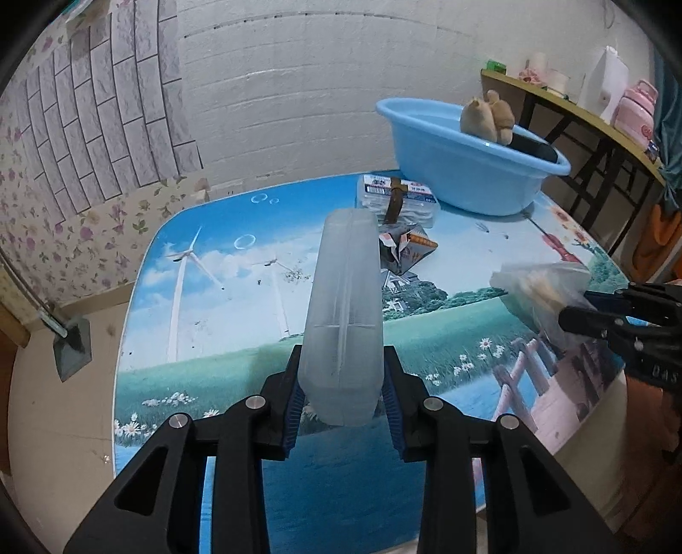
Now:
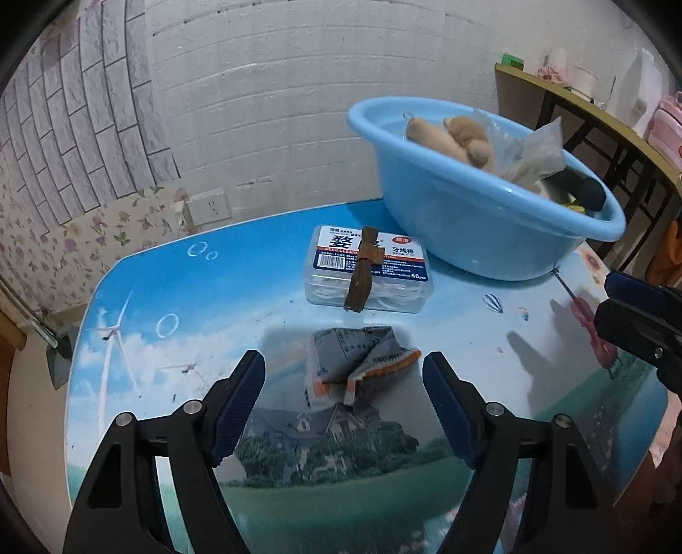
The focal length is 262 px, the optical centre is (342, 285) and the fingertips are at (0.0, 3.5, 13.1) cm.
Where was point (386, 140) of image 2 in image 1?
[408, 119]
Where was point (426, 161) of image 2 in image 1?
[440, 132]
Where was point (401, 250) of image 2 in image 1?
[417, 189]
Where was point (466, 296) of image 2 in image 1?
[462, 222]
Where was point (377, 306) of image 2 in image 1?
[403, 221]
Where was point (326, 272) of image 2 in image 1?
[373, 195]
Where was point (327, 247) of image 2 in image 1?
[371, 184]
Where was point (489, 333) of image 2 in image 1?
[480, 242]
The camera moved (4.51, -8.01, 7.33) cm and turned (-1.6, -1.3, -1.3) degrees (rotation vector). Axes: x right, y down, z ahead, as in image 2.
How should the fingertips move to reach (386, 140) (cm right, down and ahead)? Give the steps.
In image 1: (408, 119)
Lens distortion: too large to triangulate
Depth by eye ≈ 12.6 cm
Right of the camera ≈ 2.4 cm
Down from the camera ≈ -7.9 cm
Offset = (right, down, depth) - fingertips = (2.4, -7.9, 12.6) - (0.0, 3.5, 13.1) = (2.4, -11.4, -0.5) cm
Between the fingers? no
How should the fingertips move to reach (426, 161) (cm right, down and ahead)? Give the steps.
In image 1: (440, 132)
Lens distortion: too large to triangulate
Depth by eye ≈ 11.2 cm
Right of the camera ≈ 4.1 cm
Down from the camera ≈ -6.0 cm
Offset = (right, down, depth) - fingertips = (4.1, -6.0, 11.2) - (0.0, 3.5, 13.1) = (4.1, -9.5, -1.9) cm
Between the fingers? no
